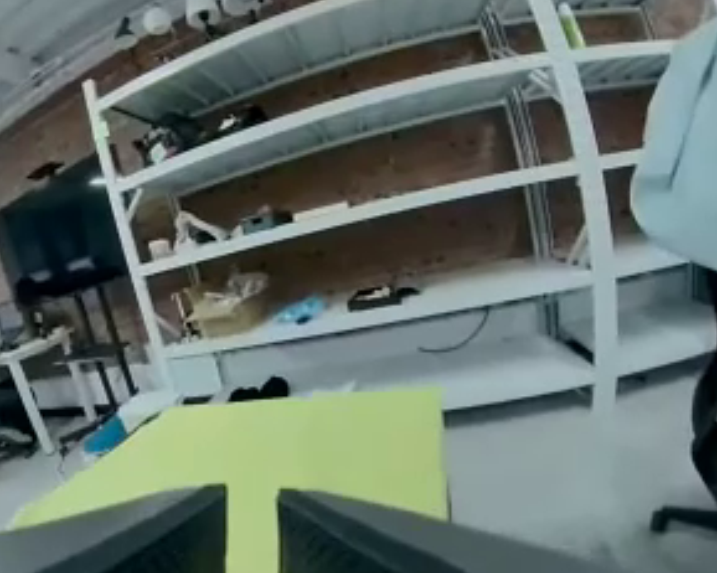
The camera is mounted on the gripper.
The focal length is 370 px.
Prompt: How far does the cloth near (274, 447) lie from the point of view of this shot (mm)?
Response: 563 millimeters

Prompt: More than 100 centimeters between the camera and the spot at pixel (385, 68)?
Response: yes

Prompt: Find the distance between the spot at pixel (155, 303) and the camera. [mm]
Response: 2202 millimeters

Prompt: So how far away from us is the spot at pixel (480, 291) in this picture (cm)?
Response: 155.9 centimeters

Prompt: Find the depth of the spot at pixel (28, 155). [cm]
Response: 201.7 centimeters

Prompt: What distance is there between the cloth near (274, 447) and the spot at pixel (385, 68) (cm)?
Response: 201.3 centimeters

